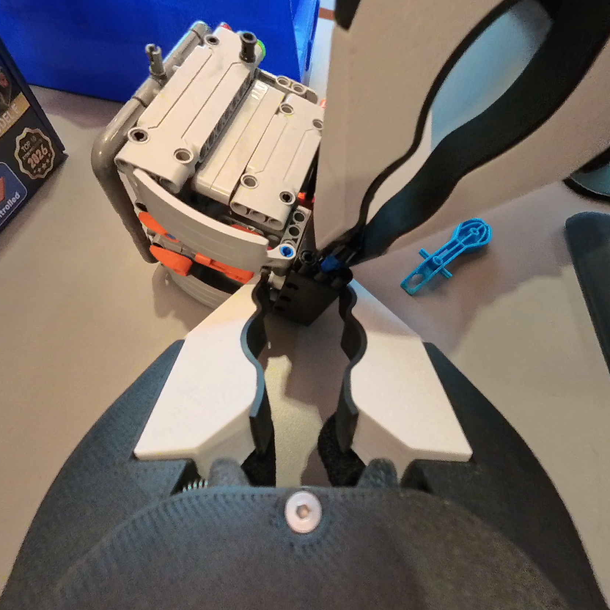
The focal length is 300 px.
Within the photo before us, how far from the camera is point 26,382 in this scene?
0.499 ft

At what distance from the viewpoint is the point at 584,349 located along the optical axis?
208 mm

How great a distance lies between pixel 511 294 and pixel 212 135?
0.23 metres

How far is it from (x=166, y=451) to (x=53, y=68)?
319 millimetres

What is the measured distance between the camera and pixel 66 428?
0.477 ft

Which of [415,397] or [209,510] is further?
[415,397]

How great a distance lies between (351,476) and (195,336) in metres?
0.11

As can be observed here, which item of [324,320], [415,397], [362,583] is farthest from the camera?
[324,320]

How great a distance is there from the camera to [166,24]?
19.4 cm

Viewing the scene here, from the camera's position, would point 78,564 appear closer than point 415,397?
Yes

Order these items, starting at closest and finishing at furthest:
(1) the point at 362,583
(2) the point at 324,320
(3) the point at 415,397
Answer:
(1) the point at 362,583
(3) the point at 415,397
(2) the point at 324,320

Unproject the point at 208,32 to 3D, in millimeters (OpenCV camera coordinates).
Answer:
(-43, -120, 131)

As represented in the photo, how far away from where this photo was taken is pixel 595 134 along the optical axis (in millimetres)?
61

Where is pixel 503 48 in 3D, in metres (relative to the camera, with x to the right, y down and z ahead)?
(0.050, -0.065, 0.075)

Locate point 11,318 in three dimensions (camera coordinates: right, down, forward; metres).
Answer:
(-0.164, 0.008, 0.165)

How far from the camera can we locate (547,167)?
68 mm

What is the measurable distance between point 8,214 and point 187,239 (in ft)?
0.53

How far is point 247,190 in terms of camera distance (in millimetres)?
117

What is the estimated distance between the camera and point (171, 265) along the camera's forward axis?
0.492 feet

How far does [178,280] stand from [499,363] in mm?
210

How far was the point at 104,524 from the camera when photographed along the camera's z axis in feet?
0.17

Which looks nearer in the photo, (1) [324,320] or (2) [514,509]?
(2) [514,509]

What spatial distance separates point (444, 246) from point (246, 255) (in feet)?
0.52
